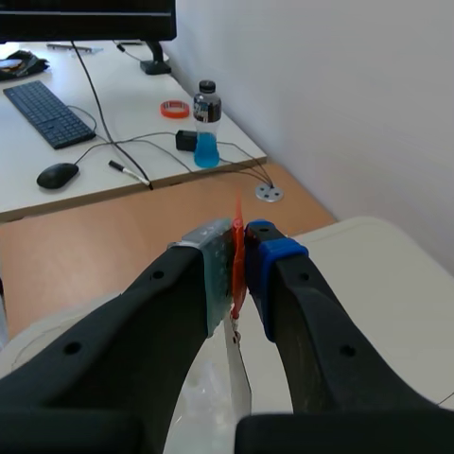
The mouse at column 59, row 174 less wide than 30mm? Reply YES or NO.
NO
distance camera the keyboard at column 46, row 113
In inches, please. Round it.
It's roughly 43in from the lens.
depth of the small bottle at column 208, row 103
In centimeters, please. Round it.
Maybe 89cm.
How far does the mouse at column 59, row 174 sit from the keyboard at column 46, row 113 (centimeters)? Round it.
Around 34cm, point to point.
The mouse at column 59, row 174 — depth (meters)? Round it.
The camera is 0.87m from the mouse at column 59, row 174.
